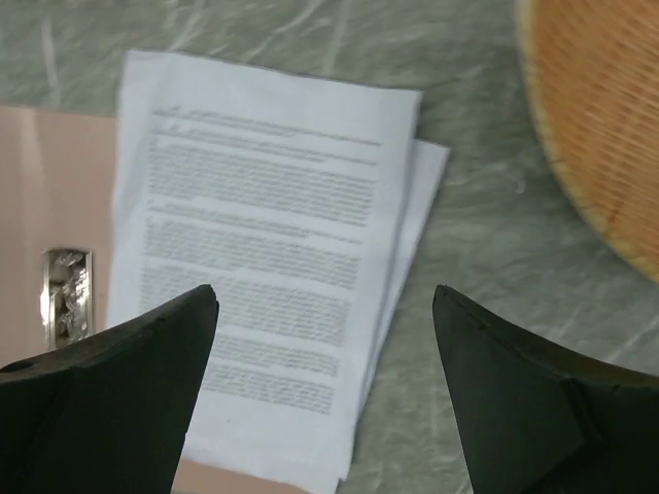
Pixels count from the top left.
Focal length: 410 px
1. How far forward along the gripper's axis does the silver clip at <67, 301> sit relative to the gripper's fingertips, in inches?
4 in.
